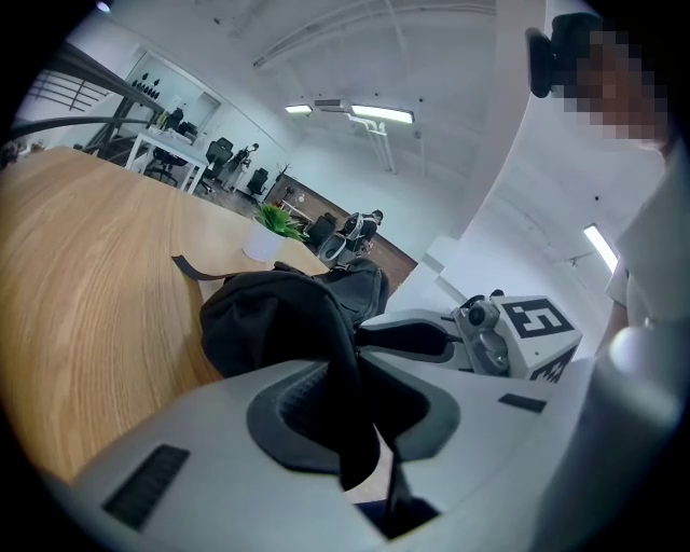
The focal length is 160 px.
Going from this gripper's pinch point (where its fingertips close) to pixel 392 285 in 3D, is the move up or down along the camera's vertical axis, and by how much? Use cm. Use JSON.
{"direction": "down", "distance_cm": 15.6}

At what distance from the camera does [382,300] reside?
1.293ft

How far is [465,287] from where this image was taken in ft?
7.654

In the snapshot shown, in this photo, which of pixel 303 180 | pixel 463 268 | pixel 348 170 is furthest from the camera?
pixel 303 180

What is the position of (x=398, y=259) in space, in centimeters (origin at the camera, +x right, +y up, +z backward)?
(100.2, 28.2, -300.2)

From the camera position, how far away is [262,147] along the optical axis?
3.785m

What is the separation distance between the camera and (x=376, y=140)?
245.8 cm

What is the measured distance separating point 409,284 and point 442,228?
1214mm

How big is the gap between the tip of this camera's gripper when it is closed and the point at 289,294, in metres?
0.061

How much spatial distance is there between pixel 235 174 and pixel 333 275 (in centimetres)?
519.9

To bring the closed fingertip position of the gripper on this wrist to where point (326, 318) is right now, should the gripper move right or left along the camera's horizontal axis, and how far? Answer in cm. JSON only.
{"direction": "left", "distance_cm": 2.0}

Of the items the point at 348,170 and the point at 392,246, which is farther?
the point at 348,170

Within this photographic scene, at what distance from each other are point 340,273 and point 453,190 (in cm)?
342.2

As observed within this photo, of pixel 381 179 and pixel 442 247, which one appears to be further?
pixel 381 179

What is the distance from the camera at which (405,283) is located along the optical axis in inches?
108.94

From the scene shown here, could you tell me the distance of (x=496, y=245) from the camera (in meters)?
2.147

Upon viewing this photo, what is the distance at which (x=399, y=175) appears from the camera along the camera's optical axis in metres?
3.064

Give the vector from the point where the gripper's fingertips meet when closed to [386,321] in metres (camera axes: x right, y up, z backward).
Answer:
(0.032, 0.006, -0.044)

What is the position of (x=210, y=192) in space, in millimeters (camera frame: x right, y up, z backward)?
(-2889, 1756, -2688)

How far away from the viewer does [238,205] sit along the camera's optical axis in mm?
3292

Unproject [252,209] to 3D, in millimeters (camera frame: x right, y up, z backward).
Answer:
(-2423, 1688, -3769)

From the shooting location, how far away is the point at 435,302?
100.31 inches

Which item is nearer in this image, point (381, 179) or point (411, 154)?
point (411, 154)

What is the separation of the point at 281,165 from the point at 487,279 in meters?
6.073

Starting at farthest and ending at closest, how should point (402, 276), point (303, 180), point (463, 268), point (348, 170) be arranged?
point (303, 180), point (348, 170), point (402, 276), point (463, 268)

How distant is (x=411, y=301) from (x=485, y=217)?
2010 millimetres

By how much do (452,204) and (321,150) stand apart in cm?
365.7
